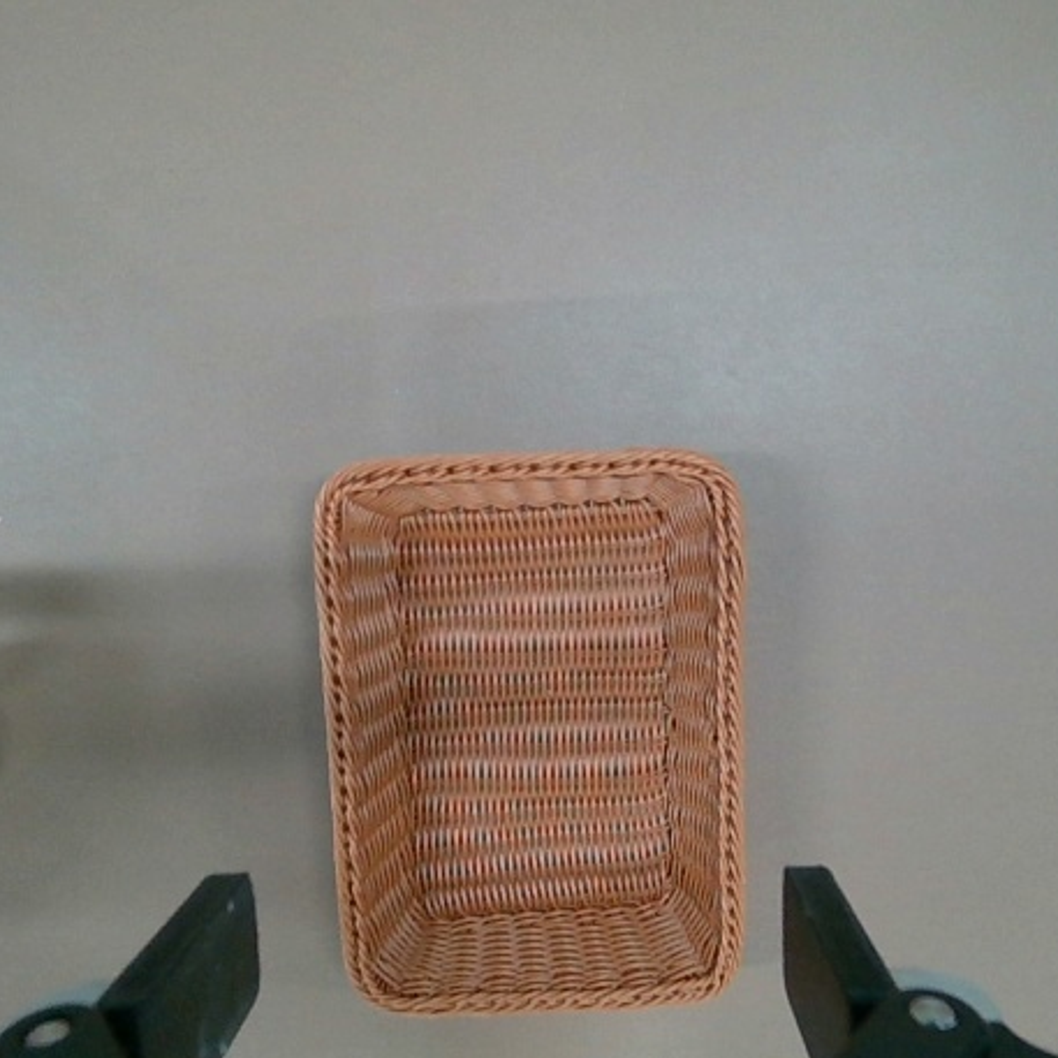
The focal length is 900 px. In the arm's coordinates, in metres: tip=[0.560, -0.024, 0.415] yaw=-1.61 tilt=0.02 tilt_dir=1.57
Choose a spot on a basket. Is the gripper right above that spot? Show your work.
Basket: pixel (531, 612)
Where the gripper would land: (571, 578)
Gap right in the image ~ -0.025 m
Gap up in the image ~ -0.021 m
Image right, in the arm's axes = (cos(yaw), sin(yaw)) = (cos(-1.61), sin(-1.61)) = (-0.039, -0.999)
Image up, in the arm's axes = (-sin(yaw), cos(yaw)) = (0.999, -0.039)
Move = gap right * image right + gap up * image up = -0.025 * (-0.039, -0.999) + (-0.021) * (0.999, -0.039) = (-0.020, 0.026) m
Goal = tip + move = (0.560, -0.024) + (-0.020, 0.026) = (0.540, 0.002) m
Length of the move = sqrt((-0.020)**2 + 0.026**2) = 0.033 m
Lined up (within 0.02 m)? 0.033 >= 0.02, so no
